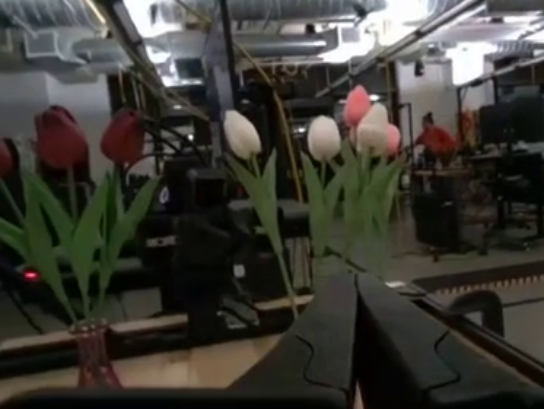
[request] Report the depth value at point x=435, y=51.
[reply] Approximately 522.2 centimetres.
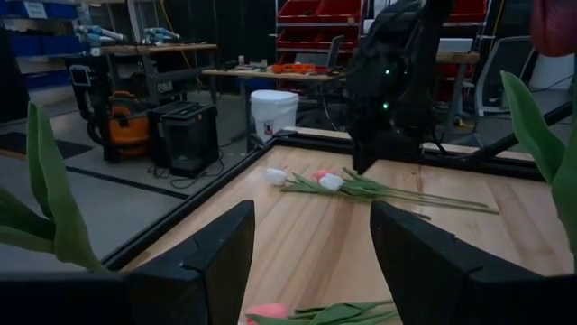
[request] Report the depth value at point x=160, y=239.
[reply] Approximately 46.6 centimetres.
